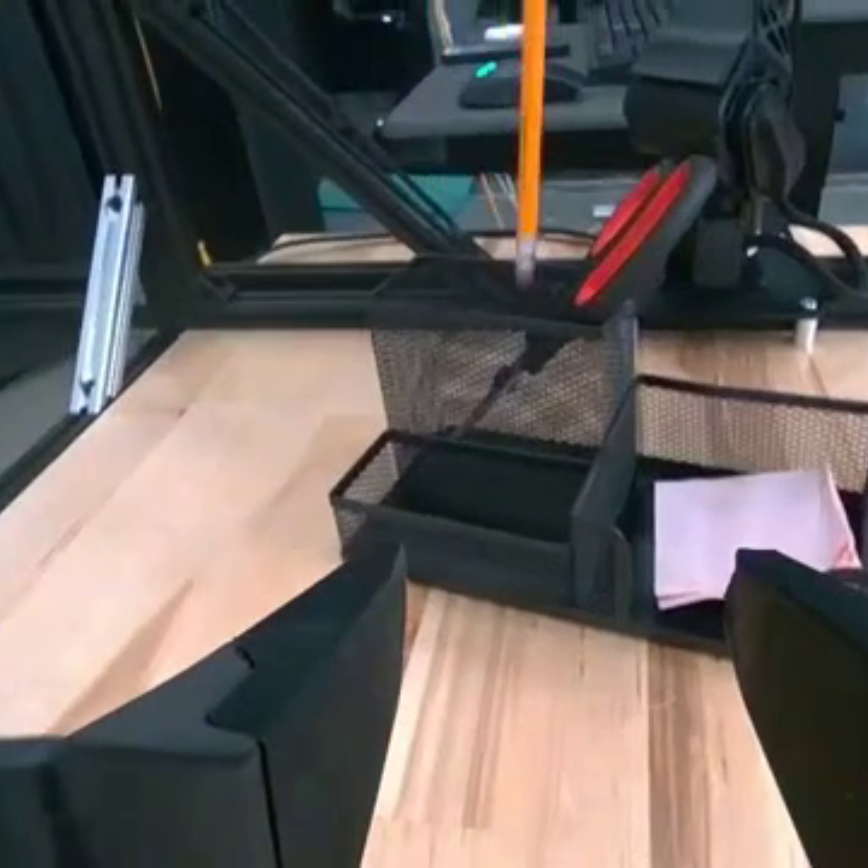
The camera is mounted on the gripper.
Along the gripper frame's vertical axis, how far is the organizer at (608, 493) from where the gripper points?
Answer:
Down 7.8 cm.
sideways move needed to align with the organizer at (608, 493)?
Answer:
Right 3.2 cm.
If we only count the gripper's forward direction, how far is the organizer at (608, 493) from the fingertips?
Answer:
19.6 cm.
